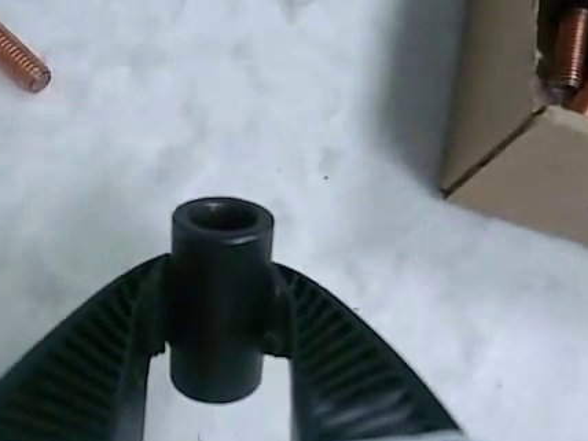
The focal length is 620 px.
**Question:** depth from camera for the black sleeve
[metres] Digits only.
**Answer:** 0.114

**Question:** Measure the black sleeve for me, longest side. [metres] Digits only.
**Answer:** 0.040

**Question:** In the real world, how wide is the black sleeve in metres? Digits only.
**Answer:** 0.023

